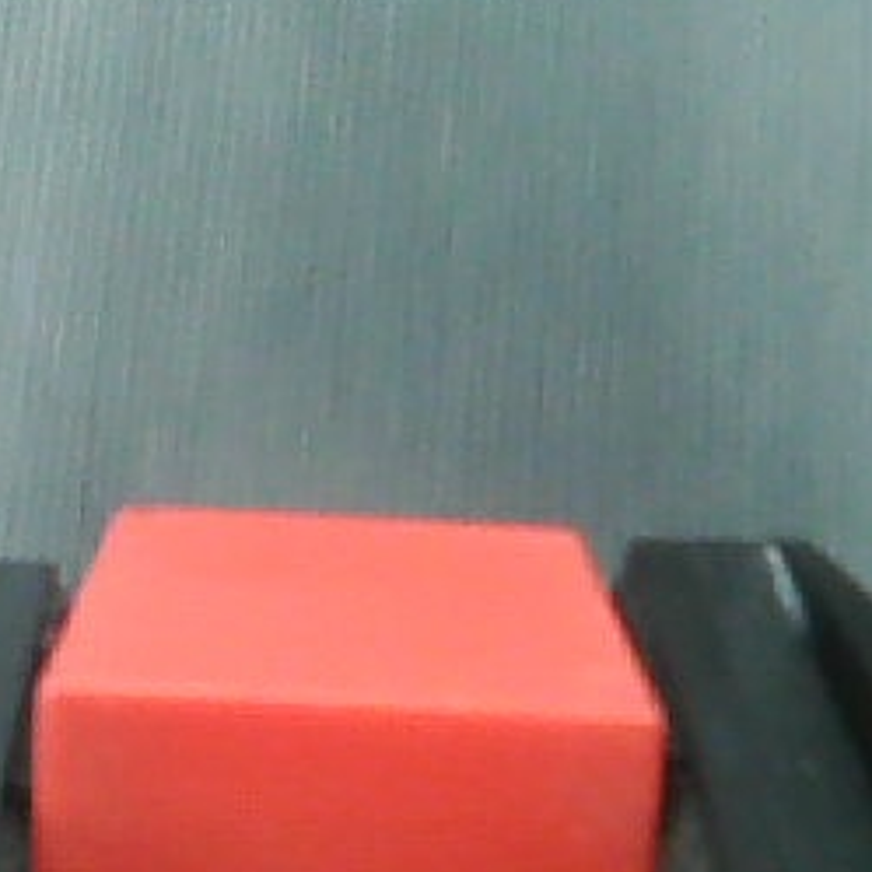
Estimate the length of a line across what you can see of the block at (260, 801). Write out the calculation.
Actual span ≈ 3.3 cm
Opposite edges: (36, 801), (660, 801)
Span in pixels = 660 − 36 = 624 px
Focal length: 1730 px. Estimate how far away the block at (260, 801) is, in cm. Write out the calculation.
Distance from the camera = focal length × actual span / span in pixels = 1730 × 3.3 / 624 = 9.1 cm
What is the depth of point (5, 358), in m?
0.246
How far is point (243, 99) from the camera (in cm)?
25.7
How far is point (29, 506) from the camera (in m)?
0.242
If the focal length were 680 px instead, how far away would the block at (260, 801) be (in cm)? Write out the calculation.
Distance from the camera = focal length × actual span / span in pixels = 680 × 3.3 / 624 = 3.6 cm
